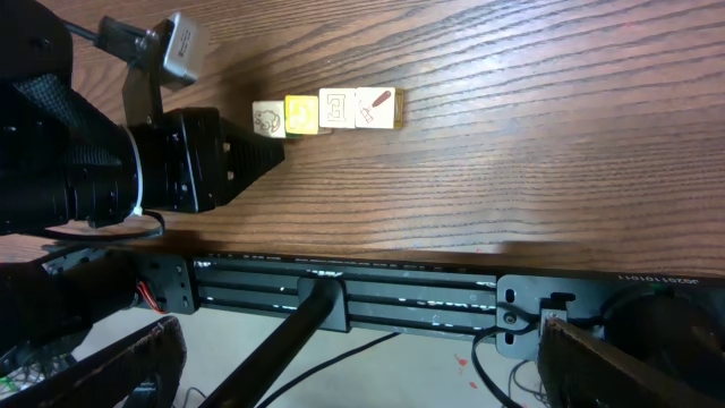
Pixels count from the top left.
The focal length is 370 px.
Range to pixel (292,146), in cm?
34.2 centimeters
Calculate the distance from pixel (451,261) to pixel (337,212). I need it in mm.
111 millimeters
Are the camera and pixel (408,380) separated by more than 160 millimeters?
Yes
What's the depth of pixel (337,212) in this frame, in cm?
34.1 centimeters
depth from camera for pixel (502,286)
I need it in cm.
27.5 centimeters
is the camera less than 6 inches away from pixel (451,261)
No
